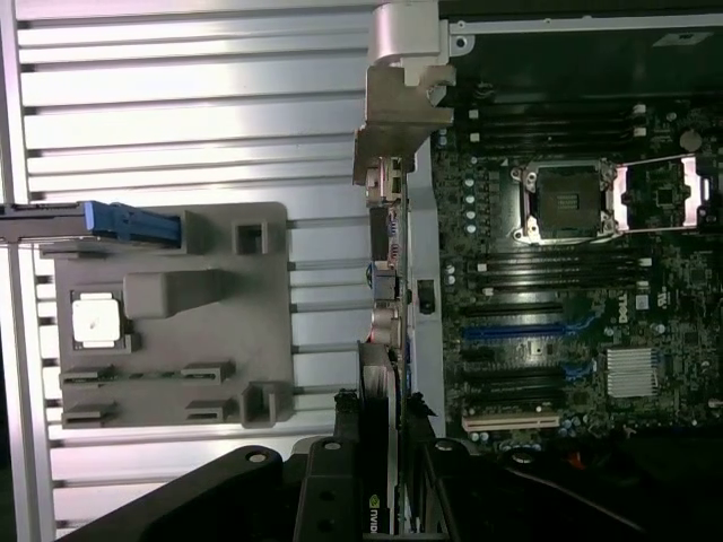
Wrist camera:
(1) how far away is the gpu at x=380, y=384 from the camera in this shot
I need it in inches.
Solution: Looks like 5.6 inches.
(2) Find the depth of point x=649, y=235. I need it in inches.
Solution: 16.0 inches or so.
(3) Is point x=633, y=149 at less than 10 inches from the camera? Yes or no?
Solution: No.
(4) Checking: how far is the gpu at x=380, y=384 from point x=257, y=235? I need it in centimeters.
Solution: Estimated: 28.1 centimeters.
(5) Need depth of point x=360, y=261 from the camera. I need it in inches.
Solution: Roughly 16.8 inches from the viewpoint.
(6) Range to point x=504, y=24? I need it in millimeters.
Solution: 253 millimeters, roughly.
